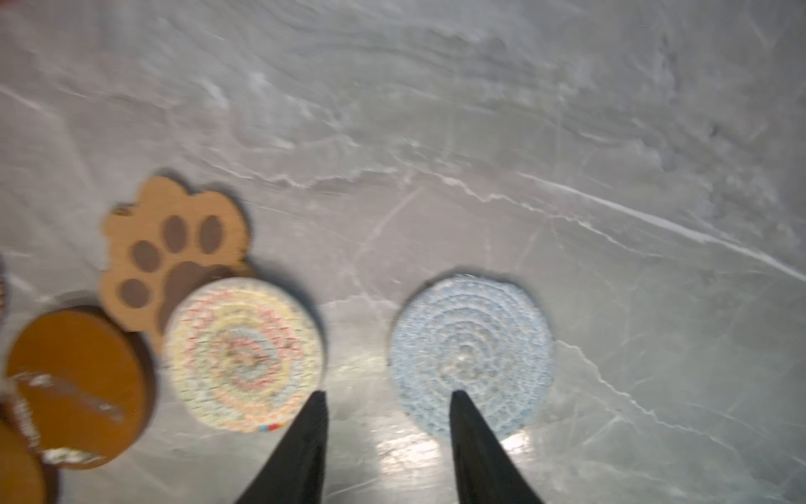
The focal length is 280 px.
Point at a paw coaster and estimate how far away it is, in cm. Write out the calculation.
Position in the image: (177, 237)
Opposite edges: (104, 307), (232, 201)
Apparent size = sqrt((232 - 104)^2 + (307 - 201)^2) = 166 px
True size ≈ 12.2 cm
Depth = focal length * true size / apparent size = 280 * 12.2 / 166 = 20.6 cm
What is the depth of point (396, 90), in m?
0.19
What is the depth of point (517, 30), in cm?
18.0
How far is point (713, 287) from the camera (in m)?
0.18
